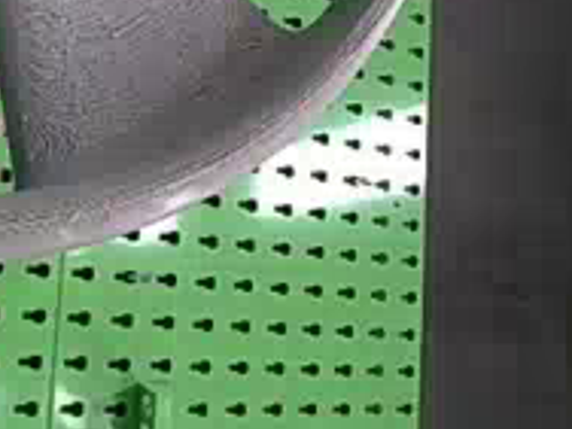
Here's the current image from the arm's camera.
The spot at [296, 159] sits 33 inches from the camera.
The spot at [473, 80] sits 43 inches from the camera.
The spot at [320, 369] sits 33 inches from the camera.
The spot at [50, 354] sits 26 inches from the camera.
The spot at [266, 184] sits 32 inches from the camera.
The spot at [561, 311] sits 45 inches from the camera.
